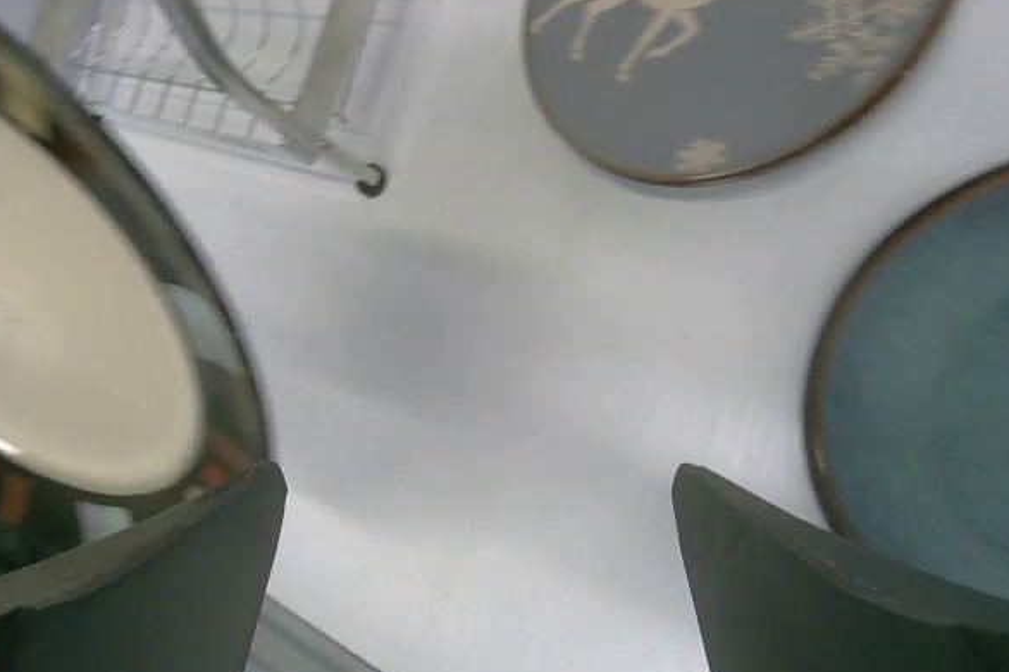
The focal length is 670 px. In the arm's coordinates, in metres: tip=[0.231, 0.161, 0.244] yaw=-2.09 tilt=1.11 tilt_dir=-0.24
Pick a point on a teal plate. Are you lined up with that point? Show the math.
Teal plate: pixel (935, 412)
Where the gripper would land if lowered straight down: (689, 497)
Error right in the image ≈ 0.111 m
Error up in the image ≈ 0.034 m
Image right, in the arm's axes = (cos(yaw), sin(yaw)) = (cos(-2.09), sin(-2.09)) = (-0.496, -0.868)
Image up, in the arm's axes = (-sin(yaw), cos(yaw)) = (0.868, -0.496)
Move = error right * image right + error up * image up = 0.111 * (-0.496, -0.868) + 0.034 * (0.868, -0.496) = (-0.026, -0.113) m
Target = tip + move = (0.231, 0.161) + (-0.026, -0.113) = (0.205, 0.048) m
Length of the move = sqrt((-0.026)^2 + (-0.113)^2) = 0.116 m
Lined up (within 0.02 m)? 0.116 >= 0.02, so no
